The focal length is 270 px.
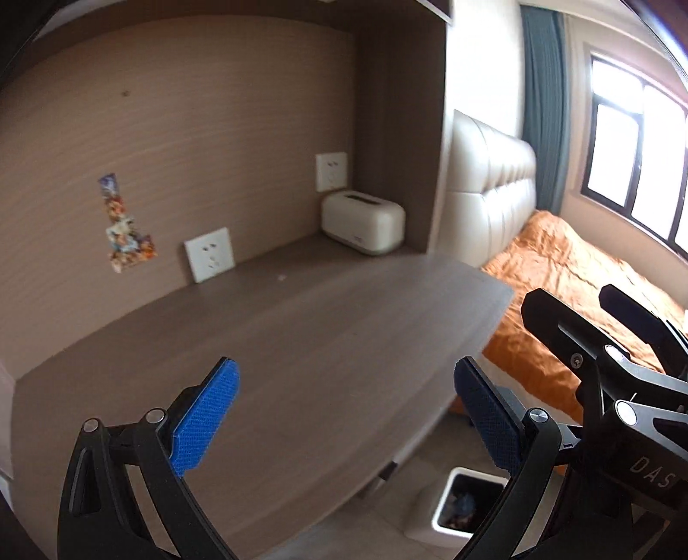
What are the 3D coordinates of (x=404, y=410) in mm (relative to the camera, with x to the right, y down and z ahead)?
(66, 140, 257)

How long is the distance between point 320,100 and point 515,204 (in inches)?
43.85

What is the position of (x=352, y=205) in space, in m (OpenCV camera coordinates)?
(0.017, -0.153, 0.531)

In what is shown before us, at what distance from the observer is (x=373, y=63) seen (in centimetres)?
43.3

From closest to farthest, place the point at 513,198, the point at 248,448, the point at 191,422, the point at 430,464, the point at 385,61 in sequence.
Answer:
the point at 191,422 → the point at 248,448 → the point at 385,61 → the point at 430,464 → the point at 513,198

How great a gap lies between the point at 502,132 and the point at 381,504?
5.459ft

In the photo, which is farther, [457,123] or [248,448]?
[457,123]

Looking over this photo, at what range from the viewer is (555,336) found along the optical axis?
7.4 centimetres

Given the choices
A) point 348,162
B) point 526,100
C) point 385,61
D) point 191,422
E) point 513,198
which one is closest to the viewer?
point 191,422

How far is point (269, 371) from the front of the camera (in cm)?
29.9

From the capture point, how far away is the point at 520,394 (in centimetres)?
64.0

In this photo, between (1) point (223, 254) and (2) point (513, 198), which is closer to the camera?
(1) point (223, 254)

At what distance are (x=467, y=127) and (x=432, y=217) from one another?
43.5 cm

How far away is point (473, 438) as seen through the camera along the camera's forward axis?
0.89 metres

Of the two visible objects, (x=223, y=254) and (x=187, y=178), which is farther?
(x=223, y=254)

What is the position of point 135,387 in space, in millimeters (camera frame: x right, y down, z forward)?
(-276, 139, 250)

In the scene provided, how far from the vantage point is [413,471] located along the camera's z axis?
2.640ft

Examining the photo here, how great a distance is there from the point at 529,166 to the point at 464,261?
4.091 feet

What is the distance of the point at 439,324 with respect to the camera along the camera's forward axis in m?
0.37

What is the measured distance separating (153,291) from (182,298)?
6.5 cm

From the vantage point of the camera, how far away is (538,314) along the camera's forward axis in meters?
0.09

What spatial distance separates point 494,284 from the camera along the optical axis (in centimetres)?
46.3

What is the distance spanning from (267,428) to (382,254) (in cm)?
40.0
